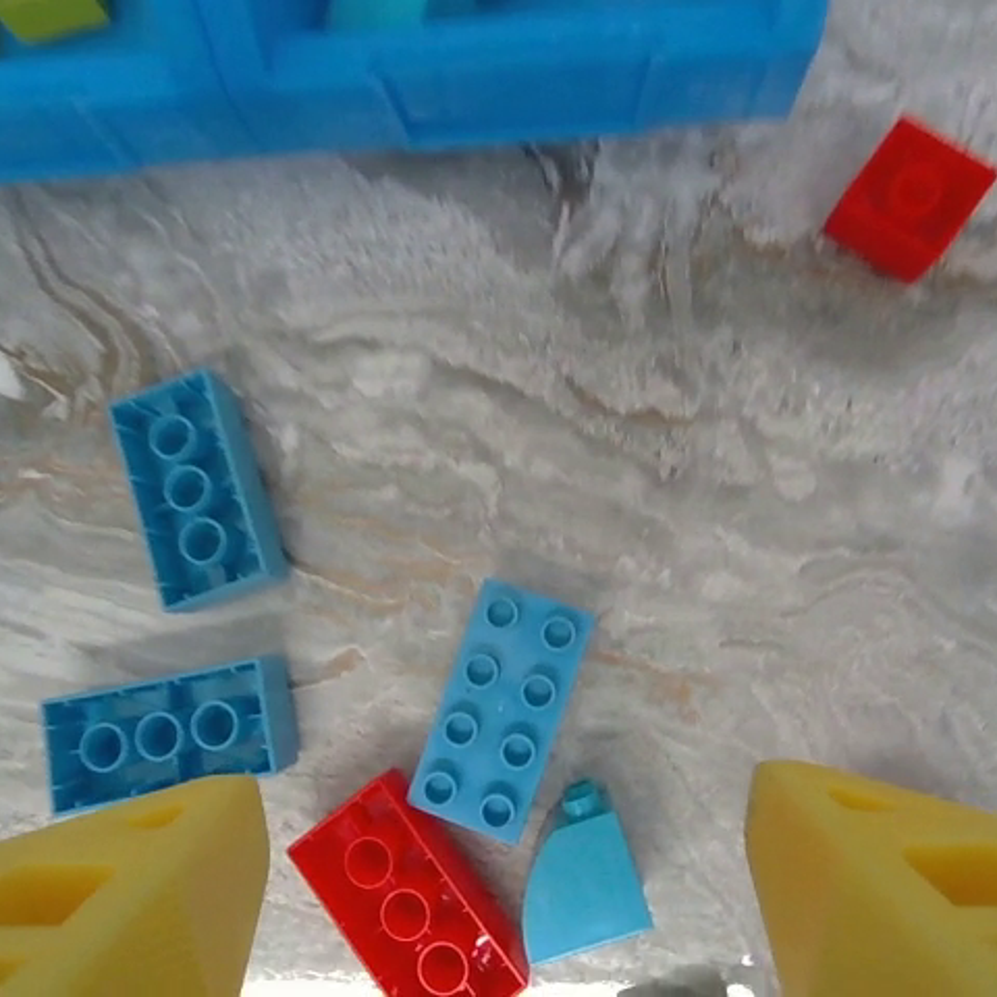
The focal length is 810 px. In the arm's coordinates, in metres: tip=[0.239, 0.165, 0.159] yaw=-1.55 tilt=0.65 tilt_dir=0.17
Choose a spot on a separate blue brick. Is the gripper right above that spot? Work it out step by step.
Separate blue brick: pixel (198, 491)
Spot straight below the gripper: (557, 726)
Gap right in the picture ≈ -0.102 m
Gap up in the picture ≈ 0.067 m
Picture right, in the arm's axes = (cos(yaw), sin(yaw)) = (cos(-1.55), sin(-1.55)) = (0.021, -1.000)
Picture up, in the arm's axes = (-sin(yaw), cos(yaw)) = (1.000, 0.021)
Move = gap right × picture right + gap up × picture up = -0.102 × (0.021, -1.000) + 0.067 × (1.000, 0.021) = (0.065, 0.103) m
Target = tip + move = (0.239, 0.165) + (0.065, 0.103) = (0.304, 0.268) m
Distance to move = √(0.065² + 0.103²) = 0.122 m
Lined up (within 0.02 m)? 0.122 ≥ 0.02, so no
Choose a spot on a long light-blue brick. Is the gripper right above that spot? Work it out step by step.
Long light-blue brick: pixel (501, 707)
Spot straight below the gripper: (557, 726)
Gap right in the picture ≈ -0.014 m
Gap up in the picture ≈ 0.005 m
Picture right, in the arm's axes = (cos(yaw), sin(yaw)) = (cos(-1.55), sin(-1.55)) = (0.021, -1.000)
Picture up, in the arm's axes = (-sin(yaw), cos(yaw)) = (1.000, 0.021)
Move = gap right × picture right + gap up × picture up = -0.014 × (0.021, -1.000) + 0.005 × (1.000, 0.021) = (0.005, 0.014) m
Target = tip + move = (0.239, 0.165) + (0.005, 0.014) = (0.244, 0.179) m
Distance to move = √(0.005² + 0.014²) = 0.015 m
Lined up (within 0.02 m)? 0.015 < 0.02, so yes
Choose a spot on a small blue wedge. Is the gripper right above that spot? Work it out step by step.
Small blue wedge: pixel (580, 873)
Spot straight below the gripper: (557, 726)
Gap right in the picture ≈ 0.005 m
Gap up in the picture ≈ -0.034 m
Picture right, in the arm's axes = (cos(yaw), sin(yaw)) = (cos(-1.55), sin(-1.55)) = (0.021, -1.000)
Picture up, in the arm's axes = (-sin(yaw), cos(yaw)) = (1.000, 0.021)
Move = gap right × picture right + gap up × picture up = 0.005 × (0.021, -1.000) + (-0.034) × (1.000, 0.021) = (-0.034, -0.006) m
Target = tip + move = (0.239, 0.165) + (-0.034, -0.006) = (0.205, 0.159) m
Distance to move = √((-0.034)² + (-0.006)²) = 0.035 m
Lined up (within 0.02 m)? 0.035 ≥ 0.02, so no
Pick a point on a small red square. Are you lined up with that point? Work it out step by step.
Small red square: pixel (906, 196)
Spot straight below the gripper: (557, 726)
Gap right in the picture ≈ 0.103 m
Gap up in the picture ≈ 0.142 m
Picture right, in the arm's axes = (cos(yaw), sin(yaw)) = (cos(-1.55), sin(-1.55)) = (0.021, -1.000)
Picture up, in the arm's axes = (-sin(yaw), cos(yaw)) = (1.000, 0.021)
Move = gap right × picture right + gap up × picture up = 0.103 × (0.021, -1.000) + 0.142 × (1.000, 0.021) = (0.144, -0.100) m
Target = tip + move = (0.239, 0.165) + (0.144, -0.100) = (0.383, 0.065) m
Distance to move = √(0.144² + (-0.100)²) = 0.175 m
Lined up (within 0.02 m)? 0.175 ≥ 0.02, so no
